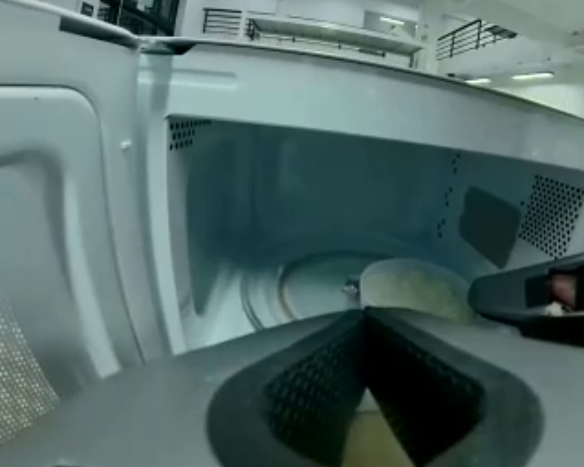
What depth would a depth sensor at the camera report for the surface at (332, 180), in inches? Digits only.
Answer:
15.7
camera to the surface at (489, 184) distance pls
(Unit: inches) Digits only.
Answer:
10.4
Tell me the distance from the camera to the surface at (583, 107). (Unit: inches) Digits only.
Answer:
110.0
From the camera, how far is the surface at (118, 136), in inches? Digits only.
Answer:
4.1
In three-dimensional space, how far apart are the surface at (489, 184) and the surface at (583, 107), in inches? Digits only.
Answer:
226.9
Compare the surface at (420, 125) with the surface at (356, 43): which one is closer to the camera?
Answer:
surface at (420, 125)
